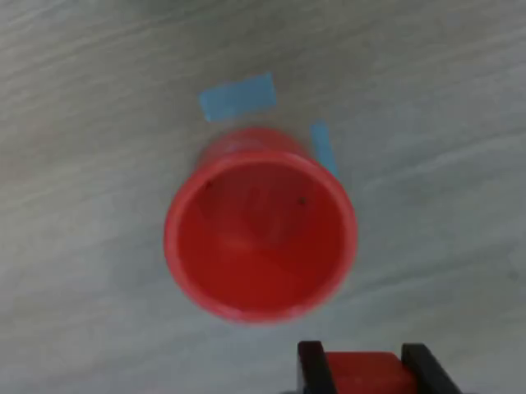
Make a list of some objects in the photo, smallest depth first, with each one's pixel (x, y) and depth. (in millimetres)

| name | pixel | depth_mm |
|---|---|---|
| blue tape strip | [223, 102] | 294 |
| blue tape strip | [319, 130] | 304 |
| red cup | [260, 231] | 319 |

